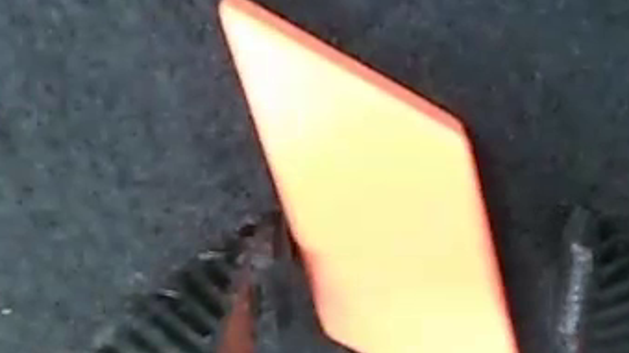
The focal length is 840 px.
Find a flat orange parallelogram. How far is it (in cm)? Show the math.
Position in the image: (378, 211)
Edge pixels: (296, 241), (477, 181)
Size in the image = sqrt((477 - 296)^2 + (241 - 181)^2) = 191 px
True size: about 2.8 cm
Distance = focal length * true size / size in the image = 840 * 2.8 / 191 = 12.3 cm
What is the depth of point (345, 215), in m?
0.12
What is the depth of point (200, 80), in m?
0.12
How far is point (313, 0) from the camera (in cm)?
11.1
